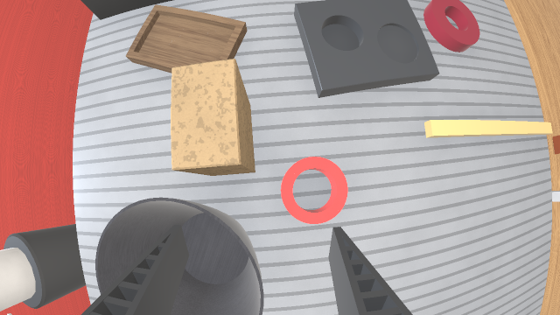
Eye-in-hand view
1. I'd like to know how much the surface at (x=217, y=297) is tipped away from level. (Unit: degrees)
~79 degrees
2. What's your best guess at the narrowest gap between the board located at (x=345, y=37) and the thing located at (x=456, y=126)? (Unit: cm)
~3.8 cm
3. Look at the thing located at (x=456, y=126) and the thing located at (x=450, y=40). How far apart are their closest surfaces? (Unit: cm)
~7.8 cm
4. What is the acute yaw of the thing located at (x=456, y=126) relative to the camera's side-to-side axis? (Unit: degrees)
~3 degrees
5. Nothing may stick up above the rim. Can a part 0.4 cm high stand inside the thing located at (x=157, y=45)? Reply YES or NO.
YES
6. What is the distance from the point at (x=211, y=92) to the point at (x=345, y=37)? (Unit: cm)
~15.0 cm
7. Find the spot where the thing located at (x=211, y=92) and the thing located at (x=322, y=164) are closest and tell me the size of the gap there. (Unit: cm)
~2.2 cm
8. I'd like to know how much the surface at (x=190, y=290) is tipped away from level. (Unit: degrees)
~79 degrees
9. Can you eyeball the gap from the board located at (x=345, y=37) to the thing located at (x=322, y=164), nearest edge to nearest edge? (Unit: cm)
~5.1 cm
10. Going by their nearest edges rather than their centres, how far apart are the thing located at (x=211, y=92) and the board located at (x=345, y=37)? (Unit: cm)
~5.6 cm
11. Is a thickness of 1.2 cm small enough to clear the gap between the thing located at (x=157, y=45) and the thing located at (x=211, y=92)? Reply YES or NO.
YES
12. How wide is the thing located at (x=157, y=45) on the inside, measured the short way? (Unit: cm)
~4.7 cm
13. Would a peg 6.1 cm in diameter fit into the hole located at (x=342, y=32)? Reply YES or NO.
NO
